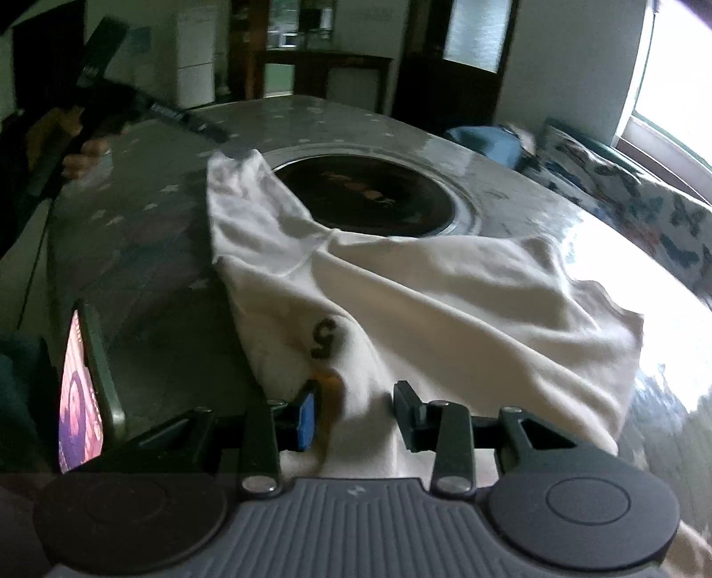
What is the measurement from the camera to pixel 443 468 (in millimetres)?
65

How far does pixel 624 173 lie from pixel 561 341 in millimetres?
1698

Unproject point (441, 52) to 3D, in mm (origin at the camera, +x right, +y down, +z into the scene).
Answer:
(672, -2039, 1971)

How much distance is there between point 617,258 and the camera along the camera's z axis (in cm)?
36.7

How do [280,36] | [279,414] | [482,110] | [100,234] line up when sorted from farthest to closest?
1. [280,36]
2. [482,110]
3. [100,234]
4. [279,414]

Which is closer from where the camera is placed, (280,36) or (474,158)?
(474,158)

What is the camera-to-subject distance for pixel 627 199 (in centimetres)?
117.6

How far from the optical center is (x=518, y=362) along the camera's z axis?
178mm

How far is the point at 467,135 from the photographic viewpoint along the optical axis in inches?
47.84

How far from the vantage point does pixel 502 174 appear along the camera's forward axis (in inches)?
19.97

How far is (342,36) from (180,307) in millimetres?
3094

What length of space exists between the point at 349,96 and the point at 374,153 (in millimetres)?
2564

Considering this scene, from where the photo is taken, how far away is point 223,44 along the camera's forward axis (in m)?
3.210

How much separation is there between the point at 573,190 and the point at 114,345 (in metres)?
1.777

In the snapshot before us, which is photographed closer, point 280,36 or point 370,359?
point 370,359

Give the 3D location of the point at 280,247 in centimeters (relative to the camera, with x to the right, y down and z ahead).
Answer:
(-6.2, -5.0, 25.8)

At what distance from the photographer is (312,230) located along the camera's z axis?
276mm
